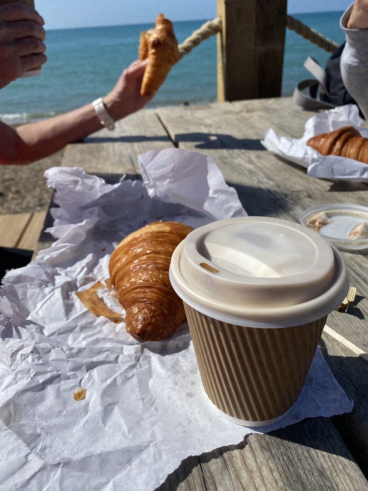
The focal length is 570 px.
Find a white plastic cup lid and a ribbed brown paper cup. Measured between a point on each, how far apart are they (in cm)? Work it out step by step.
White plastic cup lid: pixel (259, 272), depth ~ 29.4 cm
Ribbed brown paper cup: pixel (255, 311), depth ~ 28.2 cm
Offset in the image plane ~ 1.9 cm
Depth offset = 29.4 - 28.2 = 1.2 cm
Total distance = sqrt(offset in the image plane**2 + depth offset**2) = sqrt(1.9**2 + 1.2**2) = 2.2 cm
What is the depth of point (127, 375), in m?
0.348
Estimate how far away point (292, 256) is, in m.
0.299
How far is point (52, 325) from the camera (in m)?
0.385
